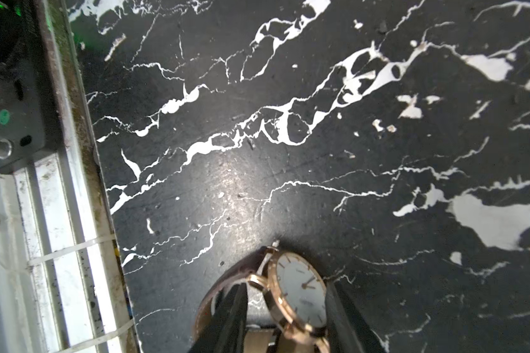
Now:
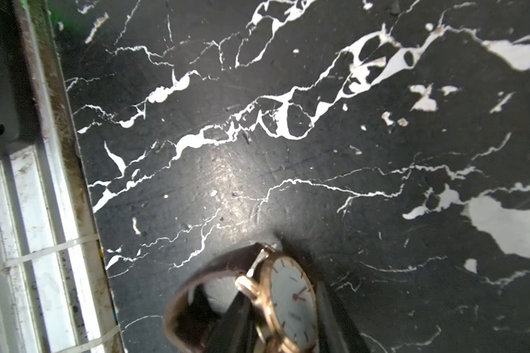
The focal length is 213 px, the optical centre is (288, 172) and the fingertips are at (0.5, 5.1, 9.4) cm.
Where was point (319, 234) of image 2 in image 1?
[318, 231]
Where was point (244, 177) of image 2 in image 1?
[249, 180]
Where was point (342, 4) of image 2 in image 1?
[336, 24]
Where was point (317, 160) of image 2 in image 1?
[315, 163]
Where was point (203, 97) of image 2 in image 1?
[211, 108]
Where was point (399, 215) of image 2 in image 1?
[390, 212]
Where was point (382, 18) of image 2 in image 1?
[371, 36]
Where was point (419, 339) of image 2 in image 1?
[410, 327]
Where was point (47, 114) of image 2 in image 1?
[69, 125]
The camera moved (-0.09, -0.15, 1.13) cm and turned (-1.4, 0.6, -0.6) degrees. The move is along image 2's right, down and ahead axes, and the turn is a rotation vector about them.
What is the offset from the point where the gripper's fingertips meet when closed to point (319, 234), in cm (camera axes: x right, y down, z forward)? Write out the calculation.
Same point in image 1: (318, 231)
Lens distortion: small
With the camera's turn undone = (318, 231) rotated by (1.4, -0.6, 0.6) degrees = (315, 226)
Shift in y = 226 - 234 = -8 px, too small to triangulate
Depth ≈ 10.9 cm
Right of the camera ≈ 1.6 cm
Down from the camera ≈ 3.0 cm
From the fingertips = (right, down, depth) - fingertips = (1.6, 3.0, 10.9) - (0.5, 5.1, 9.4) = (1.1, -2.1, 1.5) cm
Between the fingers? no
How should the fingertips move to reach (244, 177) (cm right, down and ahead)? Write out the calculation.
Same point in image 1: (249, 180)
Lens distortion: small
With the camera's turn undone = (249, 180) rotated by (1.4, -0.6, 0.6) degrees = (247, 174)
Shift in x = 247 - 244 = 3 px, too small to triangulate
Depth ≈ 11.6 cm
Right of the camera = (x - centre x) · depth / focal length = (244 - 288) · 11.6 / 213 = -2.4 cm
Down from the camera = (y - centre y) · depth / focal length = (177 - 172) · 11.6 / 213 = 0.3 cm
From the fingertips = (right, down, depth) - fingertips = (-2.4, 0.3, 11.6) - (0.5, 5.1, 9.4) = (-2.9, -4.8, 2.2) cm
Between the fingers? no
